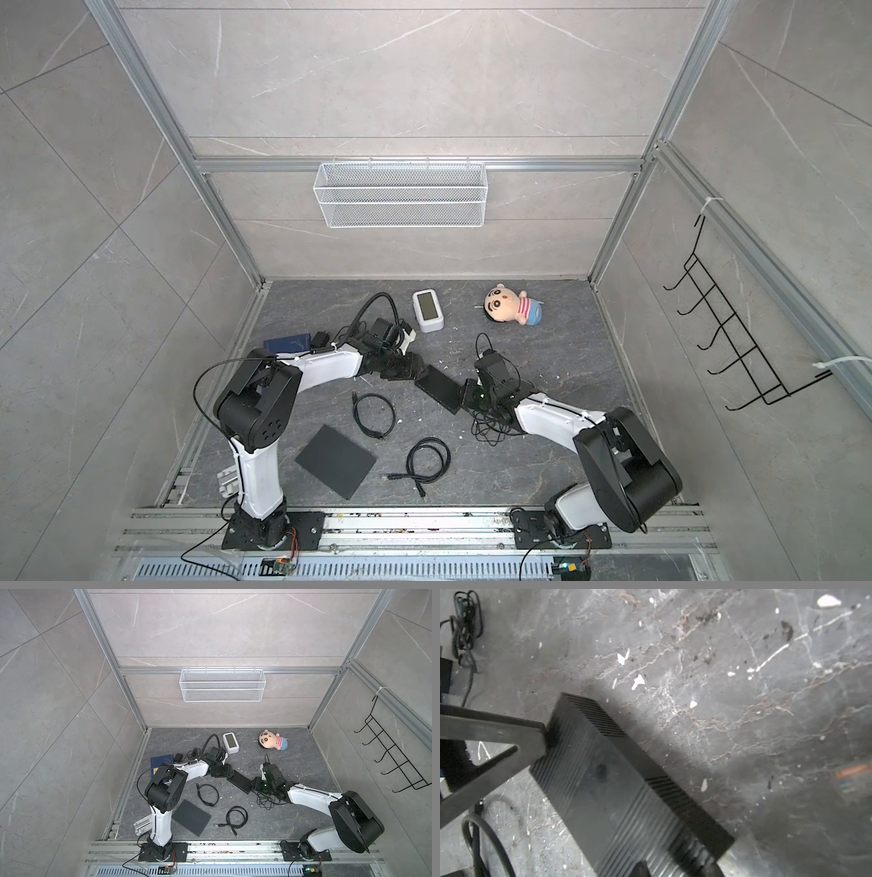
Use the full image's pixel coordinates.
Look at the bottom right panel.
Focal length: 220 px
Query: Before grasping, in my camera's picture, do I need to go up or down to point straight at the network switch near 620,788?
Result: Up.
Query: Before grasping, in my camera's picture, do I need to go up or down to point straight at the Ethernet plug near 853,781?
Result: Up.
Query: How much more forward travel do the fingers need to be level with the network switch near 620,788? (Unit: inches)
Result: Around 1.5 inches forward.
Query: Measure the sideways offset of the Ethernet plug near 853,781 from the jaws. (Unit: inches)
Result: 2.6 inches to the right, more or less.
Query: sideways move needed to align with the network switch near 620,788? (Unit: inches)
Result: My estimate is 1.2 inches to the left.
